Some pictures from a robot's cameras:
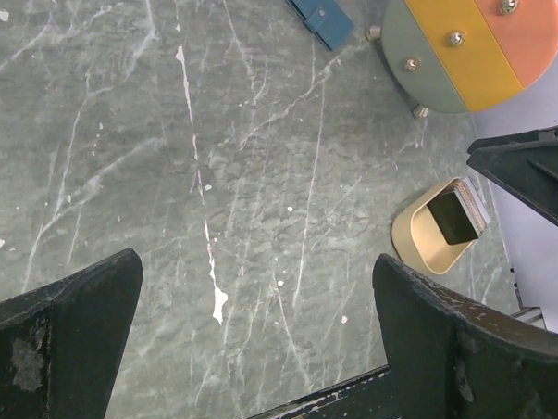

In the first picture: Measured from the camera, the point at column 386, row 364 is 54.0 cm away.
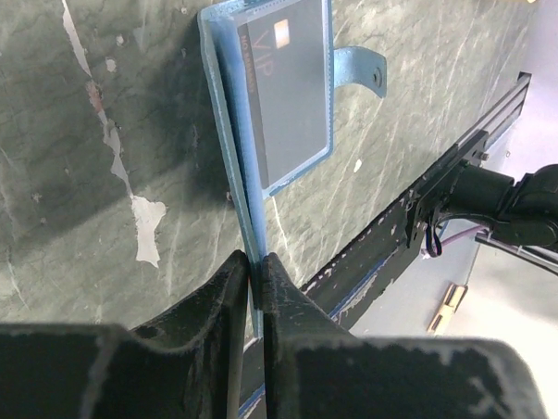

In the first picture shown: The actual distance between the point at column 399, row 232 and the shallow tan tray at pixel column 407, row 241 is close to 1.8 cm.
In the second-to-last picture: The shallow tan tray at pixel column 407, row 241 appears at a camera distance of 57.4 cm.
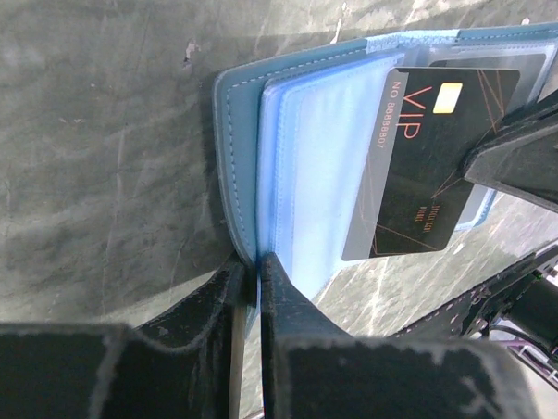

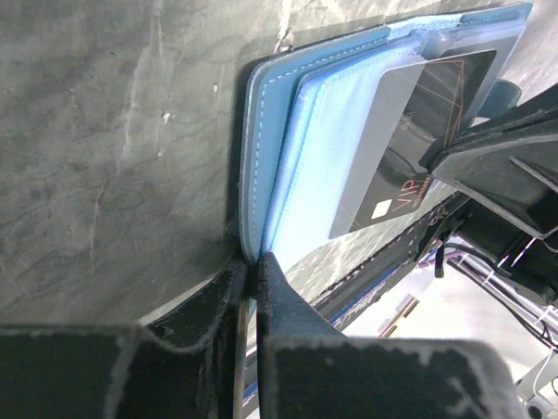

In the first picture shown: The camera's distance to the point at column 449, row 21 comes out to 56.2 cm.
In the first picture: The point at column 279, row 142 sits 52.6 cm from the camera.
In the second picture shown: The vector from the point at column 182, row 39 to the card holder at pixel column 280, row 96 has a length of 5.6 cm.
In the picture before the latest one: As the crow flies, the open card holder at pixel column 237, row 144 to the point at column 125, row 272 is 5.5 cm.
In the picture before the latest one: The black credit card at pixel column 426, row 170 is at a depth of 16.1 cm.
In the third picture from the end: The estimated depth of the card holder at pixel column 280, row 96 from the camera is 19.3 cm.
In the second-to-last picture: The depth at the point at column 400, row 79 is 13.4 cm.
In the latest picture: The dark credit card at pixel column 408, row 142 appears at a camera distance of 16.4 cm.
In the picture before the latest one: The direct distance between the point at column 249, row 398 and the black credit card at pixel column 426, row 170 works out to 15.6 cm.
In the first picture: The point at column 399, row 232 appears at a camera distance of 58.4 cm.
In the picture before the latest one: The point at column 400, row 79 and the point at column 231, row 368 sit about 10.4 cm from each other.
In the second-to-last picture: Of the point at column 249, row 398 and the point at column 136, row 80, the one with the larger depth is the point at column 249, row 398.
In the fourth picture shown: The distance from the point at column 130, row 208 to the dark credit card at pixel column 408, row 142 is 11.6 cm.
